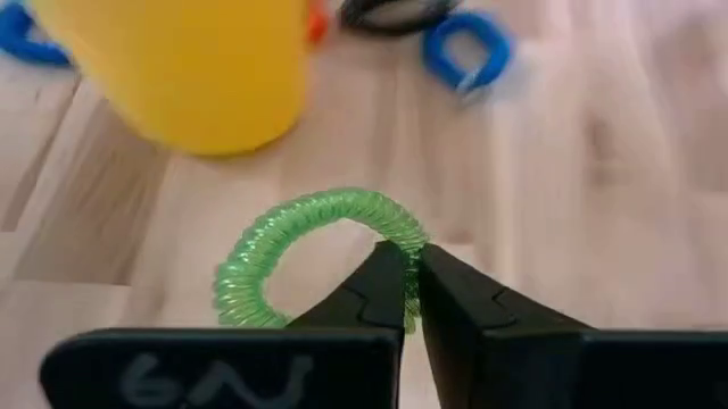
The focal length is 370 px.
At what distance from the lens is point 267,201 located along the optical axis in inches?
7.08

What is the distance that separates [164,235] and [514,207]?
0.567 feet

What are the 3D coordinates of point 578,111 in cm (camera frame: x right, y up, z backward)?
(12.9, 5.9, -22.4)

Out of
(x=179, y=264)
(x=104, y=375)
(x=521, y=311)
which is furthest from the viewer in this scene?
(x=179, y=264)

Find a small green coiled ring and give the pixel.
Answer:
[298, 243]

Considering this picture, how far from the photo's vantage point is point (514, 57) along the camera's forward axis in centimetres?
23.4

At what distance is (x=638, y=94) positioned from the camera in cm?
23.5

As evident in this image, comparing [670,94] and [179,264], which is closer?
[179,264]

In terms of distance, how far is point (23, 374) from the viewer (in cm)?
14.3

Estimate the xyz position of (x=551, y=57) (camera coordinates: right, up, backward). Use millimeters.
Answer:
(120, 98, -237)

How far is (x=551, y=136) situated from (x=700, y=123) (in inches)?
4.29

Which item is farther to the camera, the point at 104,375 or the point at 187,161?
the point at 187,161

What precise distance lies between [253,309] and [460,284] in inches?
2.48

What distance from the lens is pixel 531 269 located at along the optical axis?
0.183m

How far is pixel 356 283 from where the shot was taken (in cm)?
7.5

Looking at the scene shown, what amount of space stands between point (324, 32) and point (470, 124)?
0.342 ft

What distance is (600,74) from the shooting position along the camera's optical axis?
0.237 metres

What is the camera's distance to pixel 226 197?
17.7 centimetres
